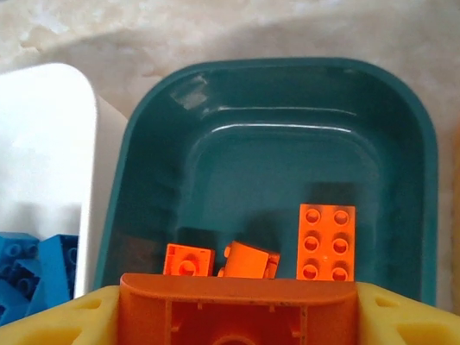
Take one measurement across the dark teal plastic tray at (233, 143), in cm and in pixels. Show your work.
True size ≈ 16.3 cm
Edges: (117, 167), (437, 184)
Size in the image = √((437 - 117)² + (184 - 167)²) = 320 px
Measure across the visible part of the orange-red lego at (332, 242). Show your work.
True size ≈ 3.1 cm
Edges: (299, 241), (354, 243)
Size in the image = √((354 - 299)² + (243 - 241)²) = 55 px
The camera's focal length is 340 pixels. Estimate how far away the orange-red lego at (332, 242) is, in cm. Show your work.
Depth = focal length · true size / size in the image = 340 · 3.1 / 55 = 19.2 cm
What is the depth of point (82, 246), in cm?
18.9
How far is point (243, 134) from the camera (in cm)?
24.3
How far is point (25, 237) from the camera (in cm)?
27.3
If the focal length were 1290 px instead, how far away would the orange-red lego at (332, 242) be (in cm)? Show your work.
Depth = focal length · true size / size in the image = 1290 · 3.1 / 55 = 72.7 cm
